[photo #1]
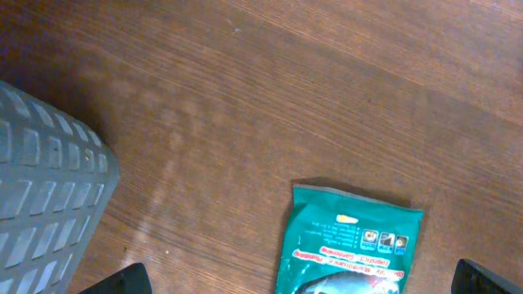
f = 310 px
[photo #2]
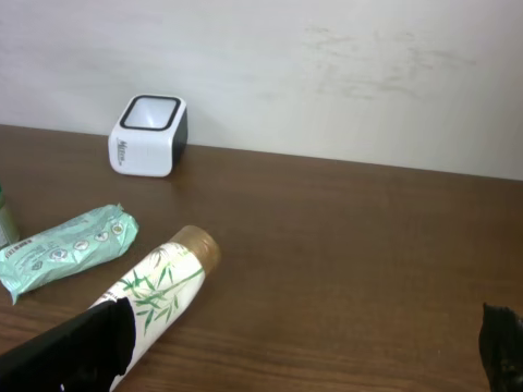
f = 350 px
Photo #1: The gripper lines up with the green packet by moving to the right.
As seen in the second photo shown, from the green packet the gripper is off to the right.
